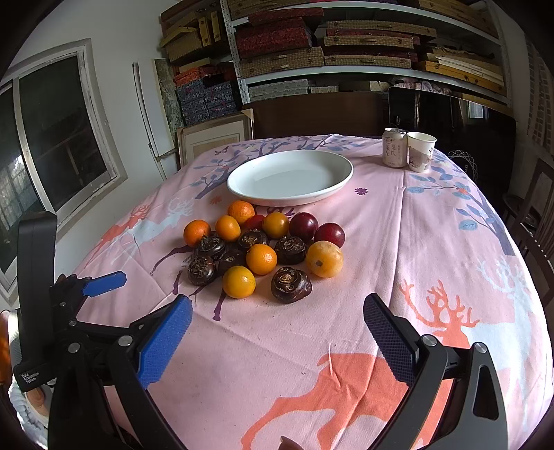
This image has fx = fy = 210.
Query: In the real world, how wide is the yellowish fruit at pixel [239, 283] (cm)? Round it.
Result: 4 cm
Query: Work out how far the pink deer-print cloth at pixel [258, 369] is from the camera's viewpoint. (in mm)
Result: 162 mm
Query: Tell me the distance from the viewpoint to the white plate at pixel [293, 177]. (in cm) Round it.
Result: 45 cm
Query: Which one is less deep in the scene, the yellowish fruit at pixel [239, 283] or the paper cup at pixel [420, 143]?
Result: the yellowish fruit
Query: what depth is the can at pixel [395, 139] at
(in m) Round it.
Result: 0.40 m
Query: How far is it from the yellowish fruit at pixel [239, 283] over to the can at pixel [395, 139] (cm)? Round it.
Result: 45 cm
